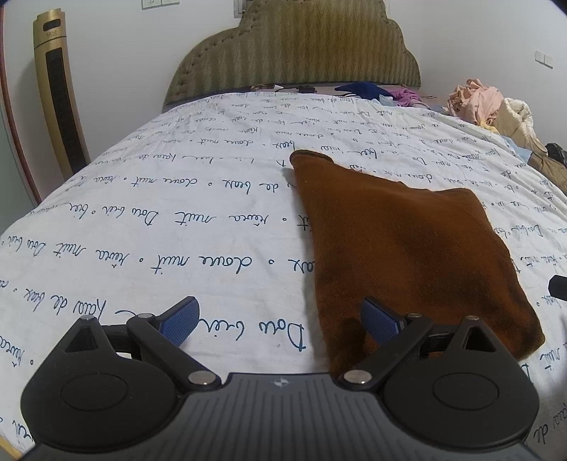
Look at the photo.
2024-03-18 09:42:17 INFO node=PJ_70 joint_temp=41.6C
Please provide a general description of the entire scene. The photo shows a bedroom with a large bed covered by a white sheet bearing a dark, script-like print. A brown piece of fabric lies on the bed in front of a black two-fingered gripper, and several other cloth items are gathered along the far and right edges. A padded headboard and a tall gold and black appliance stand near the pale walls.
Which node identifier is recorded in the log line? PJ_70
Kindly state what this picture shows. The picture shows a robotic gripper positioned over a bed on which a brown piece of fabric has been laid.
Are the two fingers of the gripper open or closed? The gripper's fingers are open.
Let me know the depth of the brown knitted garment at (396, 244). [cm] 20.5 cm
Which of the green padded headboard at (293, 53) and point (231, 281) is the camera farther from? the green padded headboard at (293, 53)
